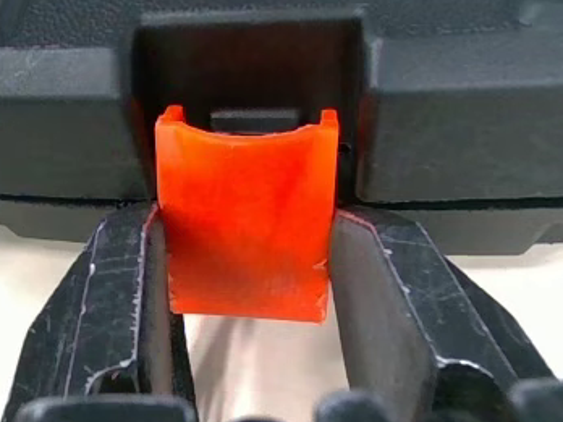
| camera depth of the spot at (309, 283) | 0.109 m |
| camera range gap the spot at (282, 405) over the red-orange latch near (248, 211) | 0.027 m |
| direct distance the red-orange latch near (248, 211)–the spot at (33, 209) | 0.046 m |
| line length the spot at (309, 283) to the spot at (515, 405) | 0.055 m |
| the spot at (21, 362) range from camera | 0.064 m |
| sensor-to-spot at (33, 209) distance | 0.119 m |
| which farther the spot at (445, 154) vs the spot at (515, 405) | the spot at (445, 154) |
